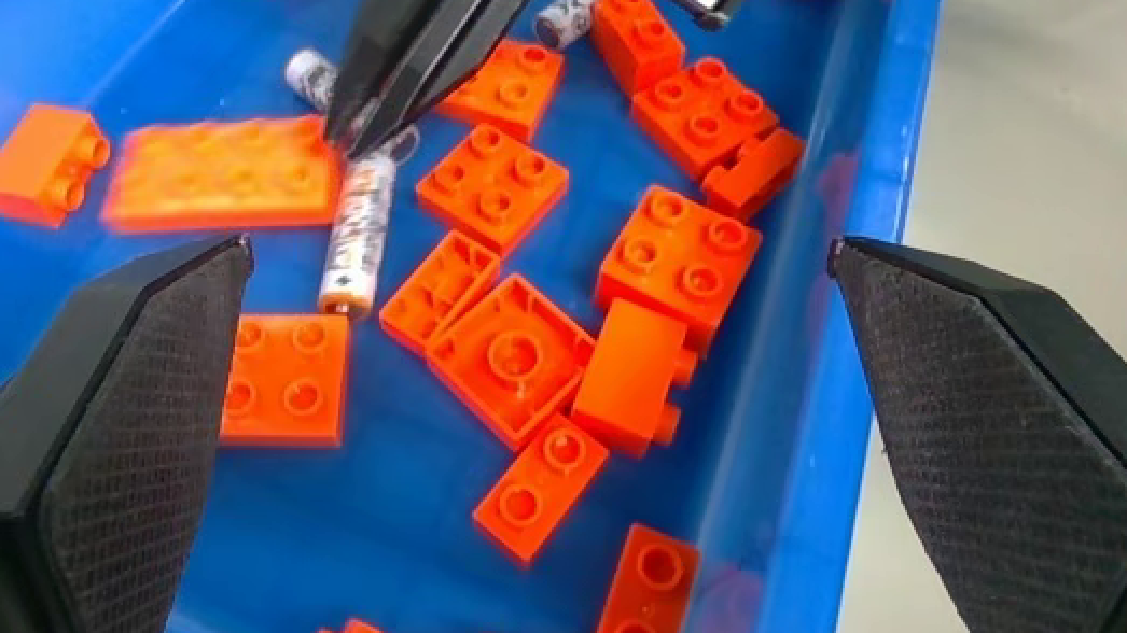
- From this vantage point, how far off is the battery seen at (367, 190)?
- 226 millimeters
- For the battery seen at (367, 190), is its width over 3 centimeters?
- no
